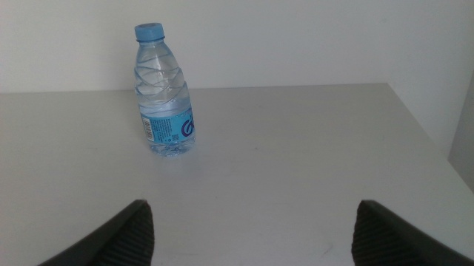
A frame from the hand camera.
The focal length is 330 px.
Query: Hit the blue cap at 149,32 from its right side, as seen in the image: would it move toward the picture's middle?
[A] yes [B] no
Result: B
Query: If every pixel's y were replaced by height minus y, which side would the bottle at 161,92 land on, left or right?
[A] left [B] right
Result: A
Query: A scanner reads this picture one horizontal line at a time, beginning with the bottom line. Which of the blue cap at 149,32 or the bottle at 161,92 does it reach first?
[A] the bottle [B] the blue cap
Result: A
